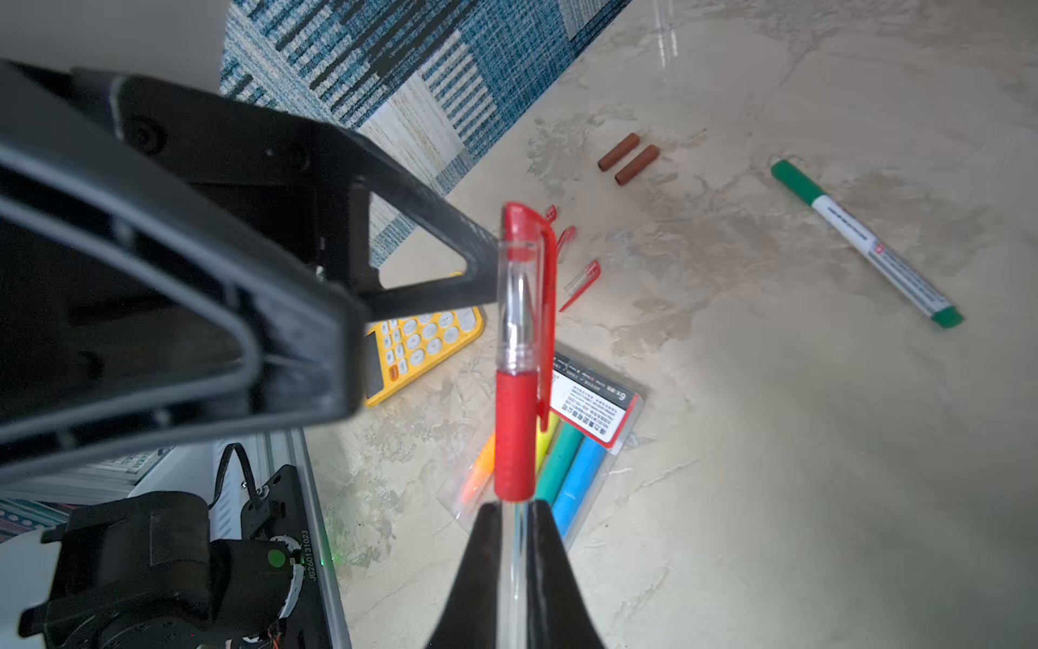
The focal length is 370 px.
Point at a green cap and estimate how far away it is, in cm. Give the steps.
Pixel: (791, 177)
Opposite edges: (775, 164), (816, 198)
Size in the image = sqrt((816 - 775)^2 + (198 - 164)^2) = 53 px
Real size: about 3.8 cm
Depth = focal length * real size / size in the image = 370 * 3.8 / 53 = 26.5 cm
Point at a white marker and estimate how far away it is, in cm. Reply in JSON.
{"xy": [903, 276], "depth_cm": 20.8}
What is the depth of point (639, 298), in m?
0.287
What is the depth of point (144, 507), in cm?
23.9
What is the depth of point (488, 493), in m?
0.260
